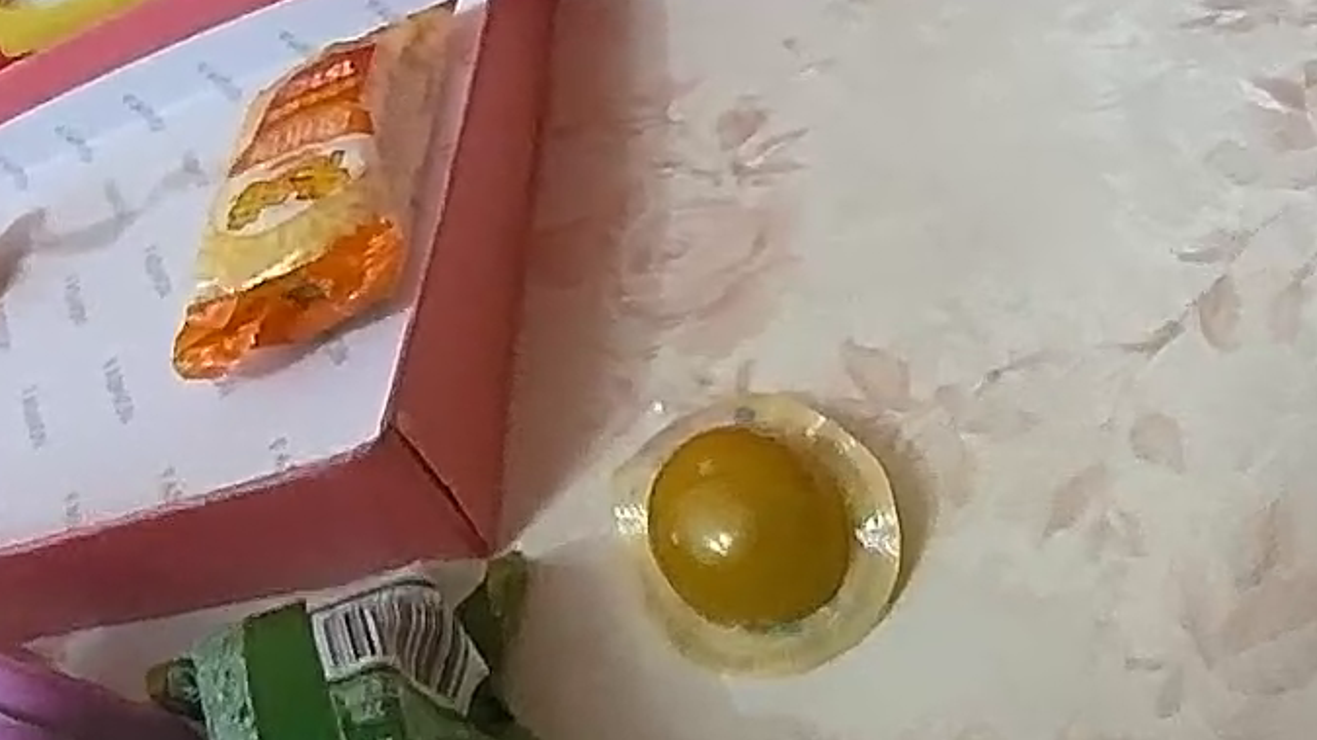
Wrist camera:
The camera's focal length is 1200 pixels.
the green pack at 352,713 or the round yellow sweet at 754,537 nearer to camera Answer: The green pack is nearer.
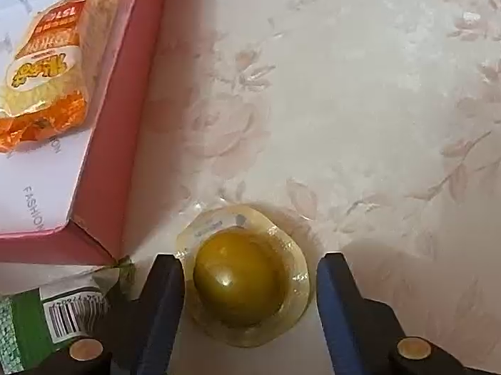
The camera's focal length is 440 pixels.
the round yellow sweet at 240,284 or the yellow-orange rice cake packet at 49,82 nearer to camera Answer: The round yellow sweet is nearer.
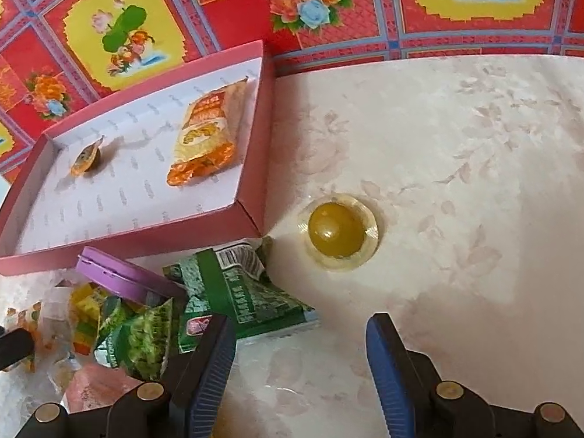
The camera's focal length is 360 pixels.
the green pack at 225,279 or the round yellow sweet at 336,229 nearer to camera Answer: The green pack is nearer.
